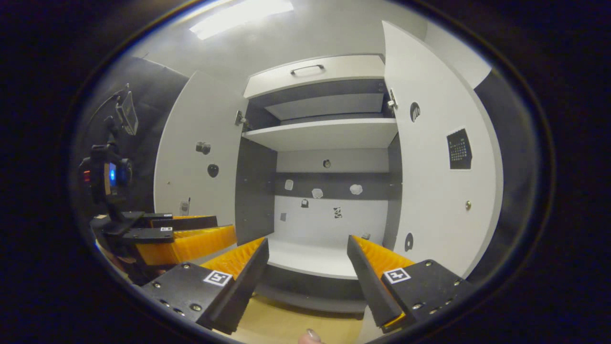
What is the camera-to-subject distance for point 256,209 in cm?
54.7

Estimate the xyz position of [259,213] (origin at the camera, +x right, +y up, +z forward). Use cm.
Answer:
(-18.6, -16.9, 56.8)

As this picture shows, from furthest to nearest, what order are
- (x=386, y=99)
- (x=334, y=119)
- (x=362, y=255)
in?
(x=334, y=119) → (x=386, y=99) → (x=362, y=255)

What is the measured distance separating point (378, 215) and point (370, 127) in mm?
383

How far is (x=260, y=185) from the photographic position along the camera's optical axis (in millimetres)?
579

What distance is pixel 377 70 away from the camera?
0.966 feet

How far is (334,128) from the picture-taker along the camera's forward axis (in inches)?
14.72

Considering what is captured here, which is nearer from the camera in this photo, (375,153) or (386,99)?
(386,99)

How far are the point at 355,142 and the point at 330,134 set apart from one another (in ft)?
0.386

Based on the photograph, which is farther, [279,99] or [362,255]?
[279,99]

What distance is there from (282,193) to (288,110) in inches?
16.37

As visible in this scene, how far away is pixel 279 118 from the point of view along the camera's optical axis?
0.681 meters

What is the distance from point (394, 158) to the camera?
42.1 cm

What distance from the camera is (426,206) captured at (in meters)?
0.153

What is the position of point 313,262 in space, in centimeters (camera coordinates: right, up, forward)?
(2.2, -29.2, 39.0)

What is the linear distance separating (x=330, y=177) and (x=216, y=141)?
44.3 centimetres

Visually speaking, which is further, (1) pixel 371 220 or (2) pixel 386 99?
(1) pixel 371 220

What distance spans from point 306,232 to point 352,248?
536 mm

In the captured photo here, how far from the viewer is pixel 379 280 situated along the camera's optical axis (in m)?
0.064

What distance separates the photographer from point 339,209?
0.587m

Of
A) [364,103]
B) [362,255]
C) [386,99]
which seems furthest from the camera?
[364,103]

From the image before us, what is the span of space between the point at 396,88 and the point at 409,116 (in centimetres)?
9.2

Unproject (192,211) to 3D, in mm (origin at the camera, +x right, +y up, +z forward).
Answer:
(-258, -93, 266)
